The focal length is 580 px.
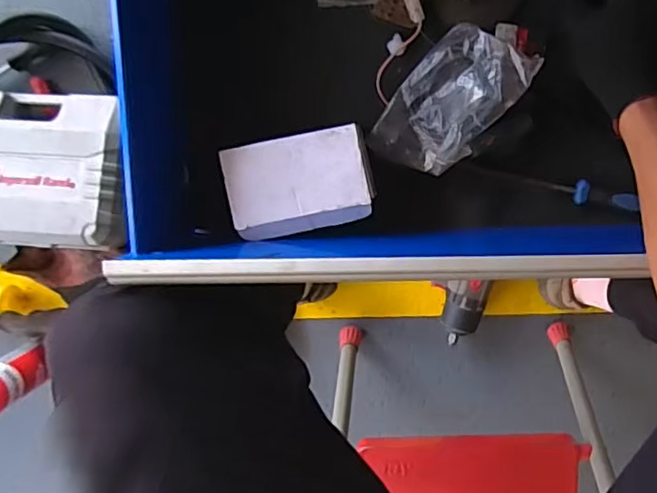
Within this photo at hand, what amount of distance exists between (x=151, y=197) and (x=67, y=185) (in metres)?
0.413

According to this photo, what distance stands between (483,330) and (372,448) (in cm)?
29.9

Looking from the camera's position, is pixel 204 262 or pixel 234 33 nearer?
pixel 204 262

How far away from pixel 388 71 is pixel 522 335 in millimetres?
590

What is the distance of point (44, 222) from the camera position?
2.821 feet

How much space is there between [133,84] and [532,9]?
39.2 centimetres

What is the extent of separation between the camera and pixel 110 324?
18.53 inches

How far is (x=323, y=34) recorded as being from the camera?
59.4 cm

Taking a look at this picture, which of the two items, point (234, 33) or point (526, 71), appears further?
point (234, 33)

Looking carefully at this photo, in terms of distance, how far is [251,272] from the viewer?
447 mm

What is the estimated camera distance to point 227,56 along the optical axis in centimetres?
58.2

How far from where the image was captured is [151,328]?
47.6cm

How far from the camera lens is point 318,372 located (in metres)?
0.979

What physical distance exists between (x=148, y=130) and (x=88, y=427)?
9.03 inches

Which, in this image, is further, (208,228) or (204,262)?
(208,228)

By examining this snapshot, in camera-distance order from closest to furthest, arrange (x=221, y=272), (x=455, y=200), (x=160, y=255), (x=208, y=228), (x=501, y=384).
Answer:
(x=221, y=272)
(x=160, y=255)
(x=455, y=200)
(x=208, y=228)
(x=501, y=384)

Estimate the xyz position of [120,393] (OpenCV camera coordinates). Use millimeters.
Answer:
(-143, 104, 453)

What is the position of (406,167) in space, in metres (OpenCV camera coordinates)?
(0.078, -0.077, 0.551)

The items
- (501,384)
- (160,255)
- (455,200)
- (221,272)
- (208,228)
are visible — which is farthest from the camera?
(501,384)

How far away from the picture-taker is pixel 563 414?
92.2cm

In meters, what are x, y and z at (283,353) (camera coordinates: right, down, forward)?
(-0.035, 0.092, 0.525)

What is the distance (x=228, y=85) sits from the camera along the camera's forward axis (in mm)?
594

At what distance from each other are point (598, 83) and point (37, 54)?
88.7 centimetres
